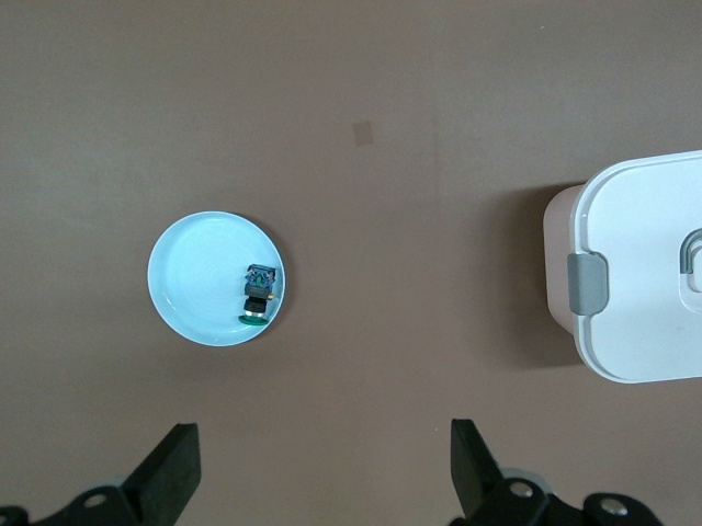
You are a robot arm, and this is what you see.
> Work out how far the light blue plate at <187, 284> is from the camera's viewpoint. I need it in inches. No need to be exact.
23 in
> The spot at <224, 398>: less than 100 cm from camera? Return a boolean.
true
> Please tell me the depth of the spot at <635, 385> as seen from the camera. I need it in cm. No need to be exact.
61 cm
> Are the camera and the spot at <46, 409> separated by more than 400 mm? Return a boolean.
true
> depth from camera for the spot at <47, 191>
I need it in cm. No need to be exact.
57 cm
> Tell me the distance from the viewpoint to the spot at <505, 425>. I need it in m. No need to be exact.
0.62 m
